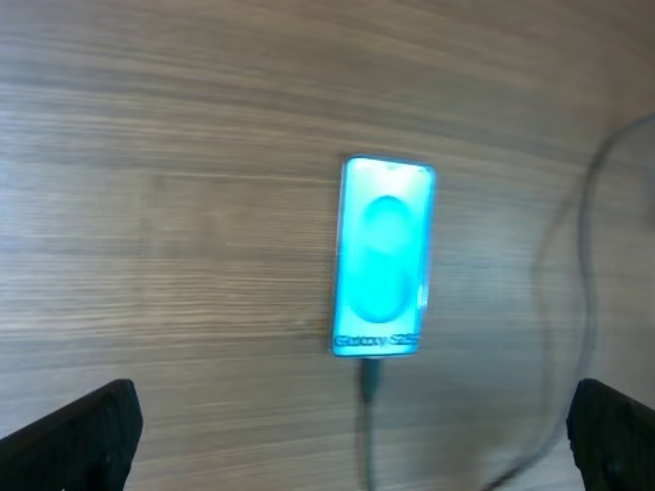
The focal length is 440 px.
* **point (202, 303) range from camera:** 30 cm
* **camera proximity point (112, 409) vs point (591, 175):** point (112, 409)
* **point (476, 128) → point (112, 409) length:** 34 cm
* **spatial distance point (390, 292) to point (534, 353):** 17 cm
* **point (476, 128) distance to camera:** 35 cm
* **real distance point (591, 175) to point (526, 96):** 10 cm
